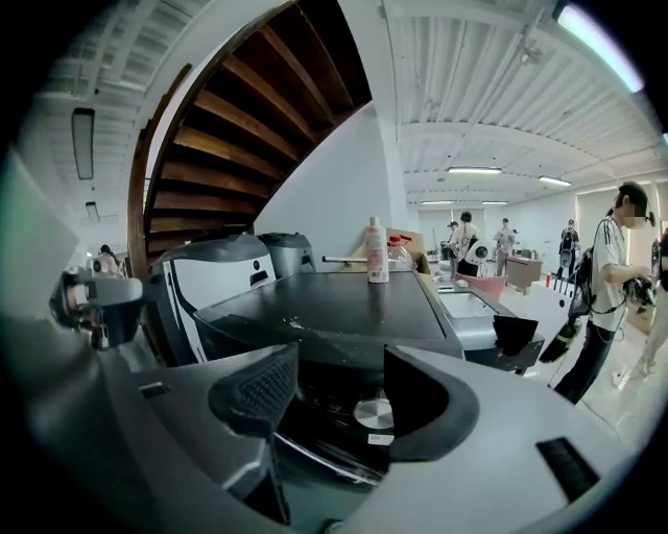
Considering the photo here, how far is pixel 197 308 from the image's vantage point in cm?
53.7

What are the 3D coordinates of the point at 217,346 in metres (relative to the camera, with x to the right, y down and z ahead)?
(-0.260, 0.173, 0.278)

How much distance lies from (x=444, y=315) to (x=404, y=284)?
21.9 cm

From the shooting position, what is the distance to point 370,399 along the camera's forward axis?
0.500ft

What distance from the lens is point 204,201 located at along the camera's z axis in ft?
3.847

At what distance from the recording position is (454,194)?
12.856 feet

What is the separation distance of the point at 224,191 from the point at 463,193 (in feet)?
19.080

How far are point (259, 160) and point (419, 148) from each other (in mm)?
2833

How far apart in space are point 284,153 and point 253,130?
439 mm

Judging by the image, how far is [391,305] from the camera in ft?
1.088

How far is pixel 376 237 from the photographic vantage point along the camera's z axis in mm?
478

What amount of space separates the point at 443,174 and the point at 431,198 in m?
1.361

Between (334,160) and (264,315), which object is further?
(334,160)

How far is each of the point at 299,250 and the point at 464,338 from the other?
129.5 cm

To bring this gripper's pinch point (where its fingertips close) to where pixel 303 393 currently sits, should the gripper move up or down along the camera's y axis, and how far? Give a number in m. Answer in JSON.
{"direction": "down", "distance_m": 0.133}

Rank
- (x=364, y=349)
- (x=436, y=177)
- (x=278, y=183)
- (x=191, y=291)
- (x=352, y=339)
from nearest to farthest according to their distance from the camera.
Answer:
(x=364, y=349), (x=352, y=339), (x=191, y=291), (x=278, y=183), (x=436, y=177)

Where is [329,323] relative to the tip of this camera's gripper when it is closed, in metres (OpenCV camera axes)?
(-0.005, 0.049, 0.173)

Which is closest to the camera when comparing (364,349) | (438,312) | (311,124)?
(364,349)

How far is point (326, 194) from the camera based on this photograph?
63.15 inches

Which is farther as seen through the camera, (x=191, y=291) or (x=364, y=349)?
(x=191, y=291)

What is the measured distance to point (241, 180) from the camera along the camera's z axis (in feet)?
4.374

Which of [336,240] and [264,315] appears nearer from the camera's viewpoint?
[264,315]

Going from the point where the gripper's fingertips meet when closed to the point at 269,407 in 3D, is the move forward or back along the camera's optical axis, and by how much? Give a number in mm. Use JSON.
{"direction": "back", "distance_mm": 37}

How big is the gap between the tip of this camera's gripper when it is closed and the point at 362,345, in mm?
123

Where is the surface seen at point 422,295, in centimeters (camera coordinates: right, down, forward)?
(21.5, 6.8, 36.0)

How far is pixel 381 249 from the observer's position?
1.584 ft

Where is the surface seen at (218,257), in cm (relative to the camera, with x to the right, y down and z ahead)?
(-49.9, -4.8, 58.3)
